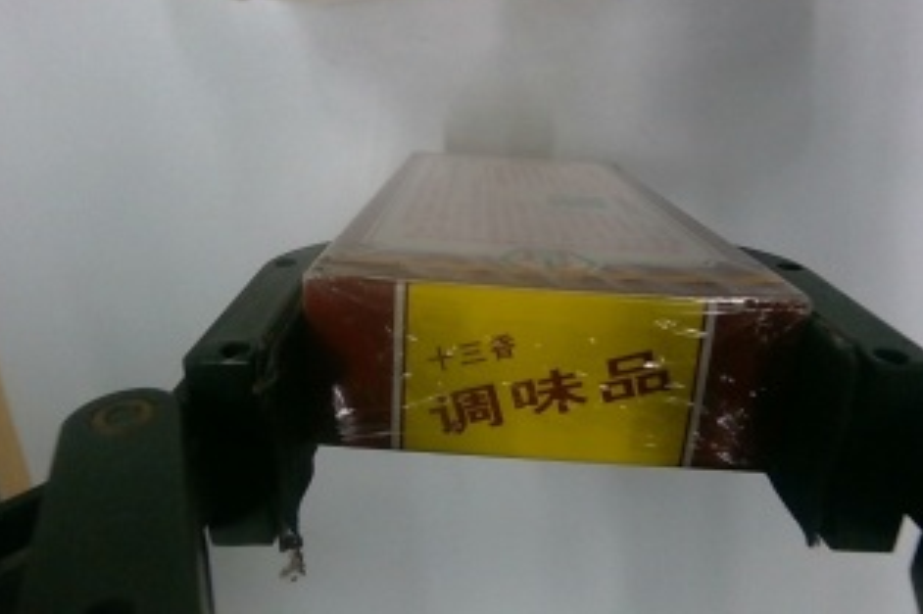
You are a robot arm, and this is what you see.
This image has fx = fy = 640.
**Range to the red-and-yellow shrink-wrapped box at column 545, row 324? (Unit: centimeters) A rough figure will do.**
About 7 centimeters.

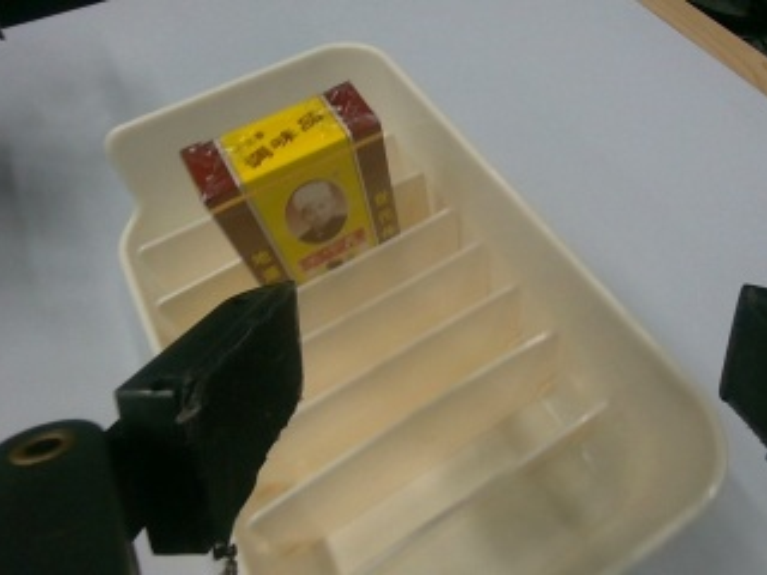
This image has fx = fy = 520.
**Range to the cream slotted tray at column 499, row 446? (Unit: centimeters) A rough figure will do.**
About 23 centimeters.

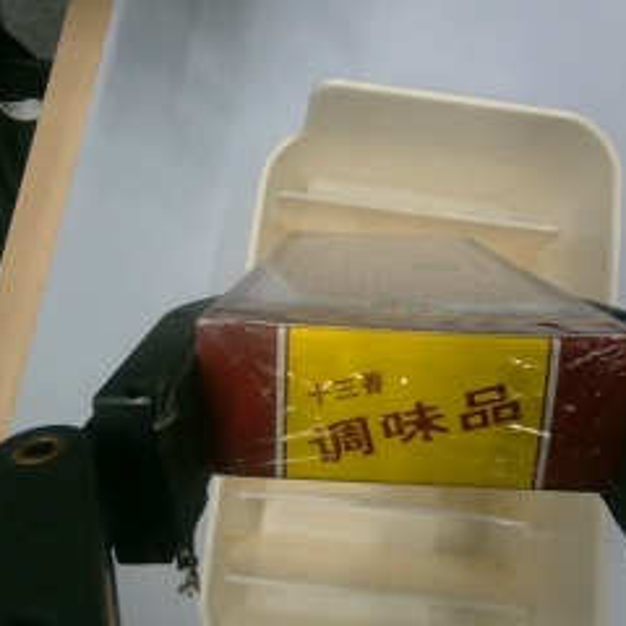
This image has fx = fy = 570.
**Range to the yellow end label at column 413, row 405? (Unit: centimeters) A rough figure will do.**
About 7 centimeters.

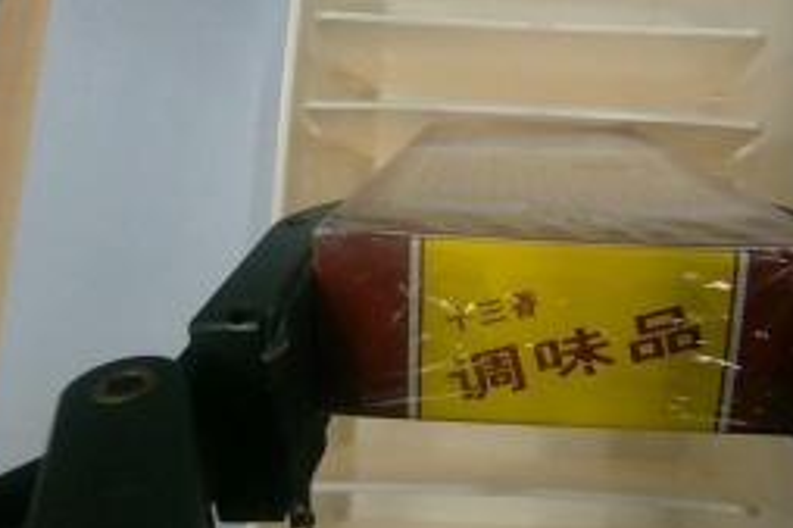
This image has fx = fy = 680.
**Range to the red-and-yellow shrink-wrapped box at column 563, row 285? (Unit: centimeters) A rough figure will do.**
About 7 centimeters.

